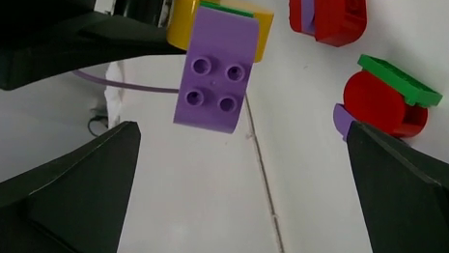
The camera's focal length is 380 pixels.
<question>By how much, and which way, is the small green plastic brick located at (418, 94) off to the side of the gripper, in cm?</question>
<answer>right: 12.6</answer>
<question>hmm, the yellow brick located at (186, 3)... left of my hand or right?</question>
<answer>left</answer>
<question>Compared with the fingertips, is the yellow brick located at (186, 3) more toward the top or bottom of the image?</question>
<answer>top</answer>
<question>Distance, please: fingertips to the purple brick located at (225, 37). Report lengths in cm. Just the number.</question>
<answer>5.1</answer>
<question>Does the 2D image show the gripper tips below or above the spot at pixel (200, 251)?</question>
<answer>above</answer>
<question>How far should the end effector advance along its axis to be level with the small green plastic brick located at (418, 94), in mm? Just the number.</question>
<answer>88</answer>
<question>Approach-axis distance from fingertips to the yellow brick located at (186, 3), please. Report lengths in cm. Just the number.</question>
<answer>9.5</answer>
